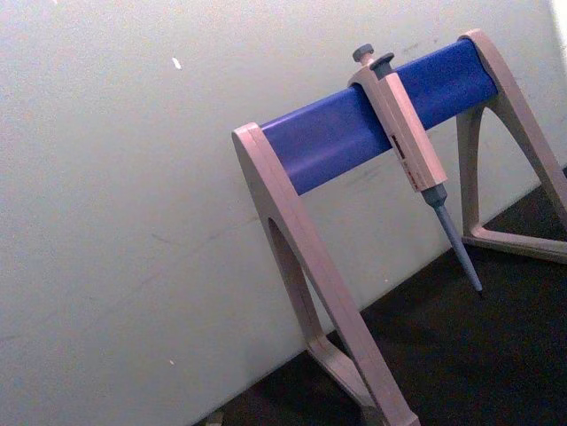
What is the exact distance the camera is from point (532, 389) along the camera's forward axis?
0.28 metres

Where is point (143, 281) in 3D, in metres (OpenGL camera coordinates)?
(-0.158, -0.083, -0.390)

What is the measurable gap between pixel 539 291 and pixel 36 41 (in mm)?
553

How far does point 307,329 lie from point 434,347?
5.34 inches

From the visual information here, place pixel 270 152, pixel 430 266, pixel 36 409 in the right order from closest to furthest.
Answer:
pixel 270 152 → pixel 36 409 → pixel 430 266

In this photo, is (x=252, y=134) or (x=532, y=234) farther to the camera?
(x=532, y=234)

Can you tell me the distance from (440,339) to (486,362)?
5.3 cm

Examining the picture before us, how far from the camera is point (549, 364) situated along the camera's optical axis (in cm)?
29.0

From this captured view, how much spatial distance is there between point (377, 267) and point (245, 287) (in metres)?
0.18

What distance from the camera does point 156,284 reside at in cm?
39.4

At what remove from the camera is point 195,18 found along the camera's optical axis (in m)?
0.37

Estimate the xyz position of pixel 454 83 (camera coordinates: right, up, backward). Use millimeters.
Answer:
(159, 116, -324)

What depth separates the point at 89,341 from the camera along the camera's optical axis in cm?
38.1

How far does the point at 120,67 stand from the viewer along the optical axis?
0.35 m

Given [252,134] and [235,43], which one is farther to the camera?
[235,43]

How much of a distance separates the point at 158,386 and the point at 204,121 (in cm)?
31.5

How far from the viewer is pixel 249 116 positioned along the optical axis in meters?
0.40

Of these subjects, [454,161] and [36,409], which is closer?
[36,409]

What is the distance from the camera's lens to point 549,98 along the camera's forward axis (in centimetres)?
58.0

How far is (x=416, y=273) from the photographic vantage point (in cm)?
49.3

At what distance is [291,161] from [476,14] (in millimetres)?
416

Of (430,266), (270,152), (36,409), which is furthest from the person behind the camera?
(430,266)

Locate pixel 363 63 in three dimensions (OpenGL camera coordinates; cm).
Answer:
(6.4, 11.7, -28.3)
